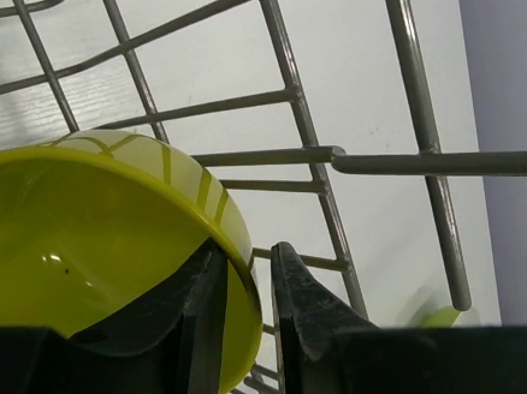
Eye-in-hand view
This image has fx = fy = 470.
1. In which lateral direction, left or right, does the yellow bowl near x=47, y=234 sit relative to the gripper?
left
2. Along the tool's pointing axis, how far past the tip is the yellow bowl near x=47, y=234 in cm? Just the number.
2.0
